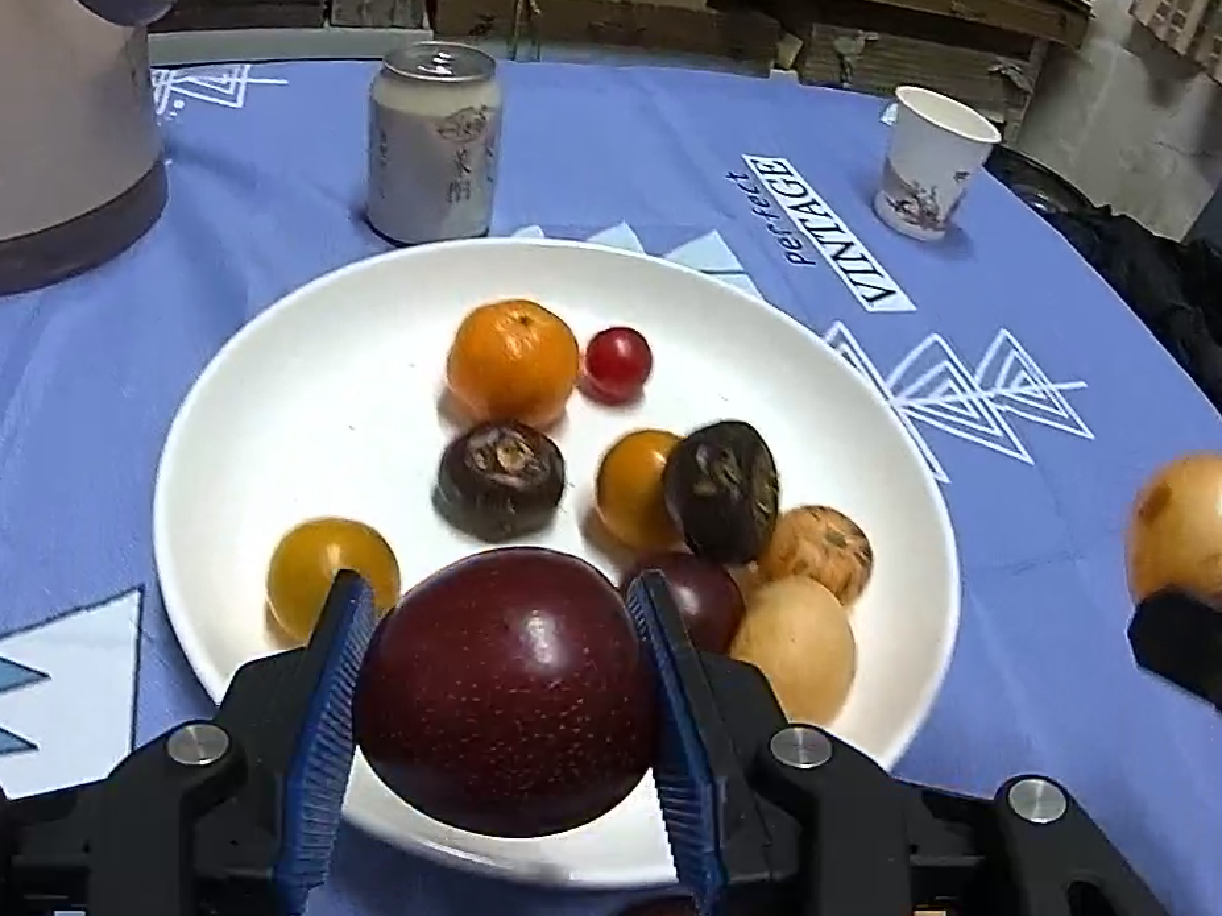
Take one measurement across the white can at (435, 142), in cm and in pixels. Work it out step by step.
Physical size ~ 6.2 cm
Endpoints: (366, 141), (498, 144)
Size in the image = sqrt((498 - 366)**2 + (144 - 141)**2) = 132 px
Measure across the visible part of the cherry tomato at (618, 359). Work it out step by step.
Physical size ~ 3.0 cm
Endpoints: (614, 405), (621, 326)
Size in the image = sqrt((621 - 614)**2 + (405 - 326)**2) = 79 px
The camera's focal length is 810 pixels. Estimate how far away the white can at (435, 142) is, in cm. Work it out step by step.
Distance from the camera = focal length * physical size / size in the image = 810 * 6.2 / 132 = 38.0 cm
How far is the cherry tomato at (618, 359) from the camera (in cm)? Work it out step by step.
Distance from the camera = focal length * physical size / size in the image = 810 * 3.0 / 79 = 30.8 cm
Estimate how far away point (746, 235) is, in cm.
44.2
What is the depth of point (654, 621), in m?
0.105
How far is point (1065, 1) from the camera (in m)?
1.212
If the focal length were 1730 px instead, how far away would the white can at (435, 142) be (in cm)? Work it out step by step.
Distance from the camera = focal length * physical size / size in the image = 1730 * 6.2 / 132 = 81.3 cm
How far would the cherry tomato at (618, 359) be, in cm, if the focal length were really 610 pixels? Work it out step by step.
Distance from the camera = focal length * physical size / size in the image = 610 * 3.0 / 79 = 23.2 cm
